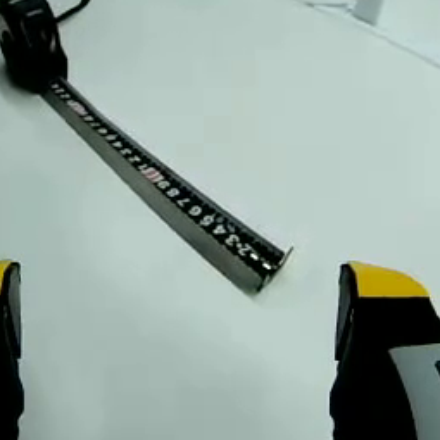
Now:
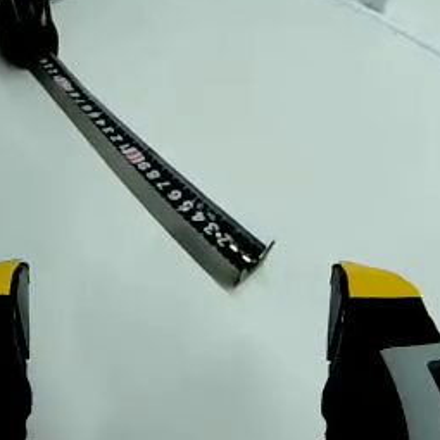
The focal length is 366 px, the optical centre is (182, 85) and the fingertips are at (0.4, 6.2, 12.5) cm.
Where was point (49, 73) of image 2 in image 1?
[61, 97]
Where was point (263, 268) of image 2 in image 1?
[282, 274]
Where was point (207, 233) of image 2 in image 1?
[229, 244]
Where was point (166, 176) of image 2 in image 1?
[185, 193]
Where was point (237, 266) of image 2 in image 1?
[259, 273]
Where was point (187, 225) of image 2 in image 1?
[209, 237]
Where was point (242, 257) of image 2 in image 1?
[263, 264]
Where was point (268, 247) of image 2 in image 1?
[286, 254]
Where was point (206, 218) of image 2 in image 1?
[226, 230]
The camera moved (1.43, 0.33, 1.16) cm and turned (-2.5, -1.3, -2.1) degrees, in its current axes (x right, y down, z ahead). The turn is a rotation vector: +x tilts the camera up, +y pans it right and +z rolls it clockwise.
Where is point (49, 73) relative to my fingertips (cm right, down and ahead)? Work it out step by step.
Same point in image 1: (61, 97)
Lens distortion: too large to triangulate
Estimated depth ≈ 29.5 cm
Right of the camera ≈ -11.3 cm
Down from the camera ≈ -1.0 cm
Offset = (right, down, depth) − fingertips = (-11.3, -1.0, 29.5) − (0.4, 6.2, 12.5) = (-11.7, -7.2, 17.0) cm
Between the fingers? no
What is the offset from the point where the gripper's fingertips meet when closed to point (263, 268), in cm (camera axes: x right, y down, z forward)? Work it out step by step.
Same point in image 1: (282, 274)
Lens distortion: too large to triangulate
Estimated depth ≈ 18.2 cm
Right of the camera ≈ 4.5 cm
Down from the camera ≈ 10.2 cm
Offset = (right, down, depth) − fingertips = (4.5, 10.2, 18.2) − (0.4, 6.2, 12.5) = (4.1, 4.0, 5.7) cm
Between the fingers? no
